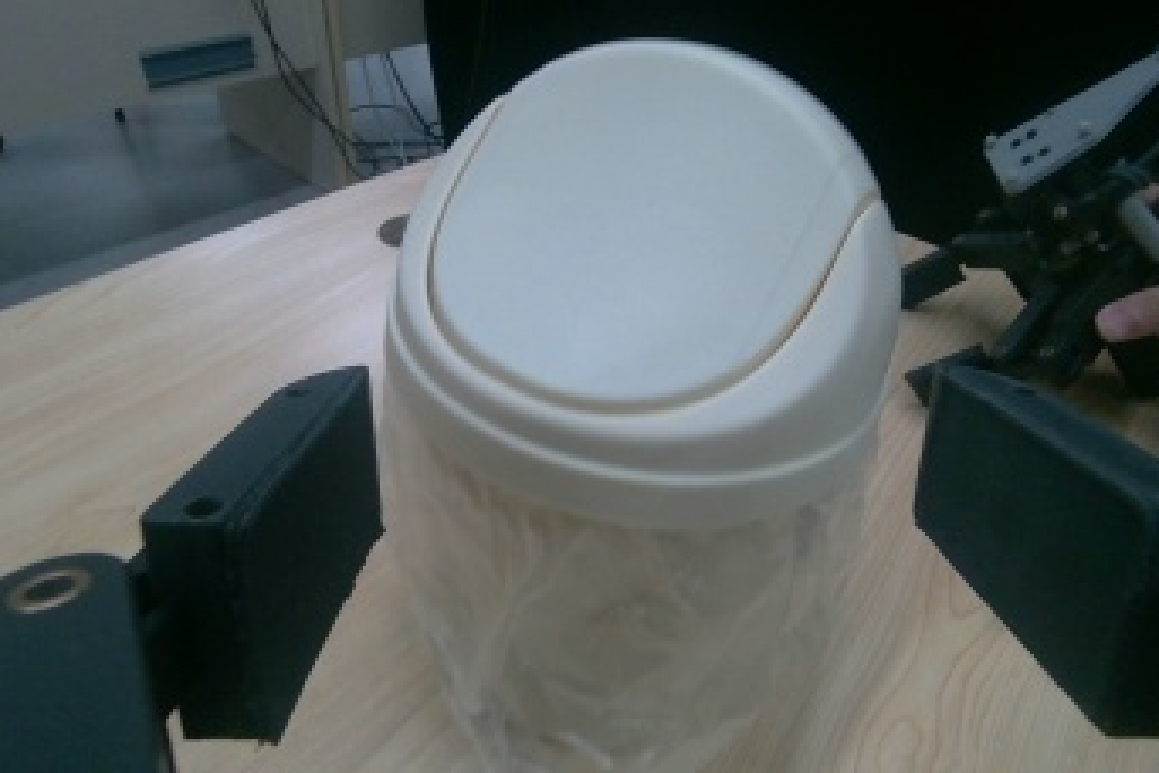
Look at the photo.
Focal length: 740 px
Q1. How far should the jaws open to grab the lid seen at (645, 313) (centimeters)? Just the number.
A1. 11.5

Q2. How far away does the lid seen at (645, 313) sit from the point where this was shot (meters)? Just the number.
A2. 0.156

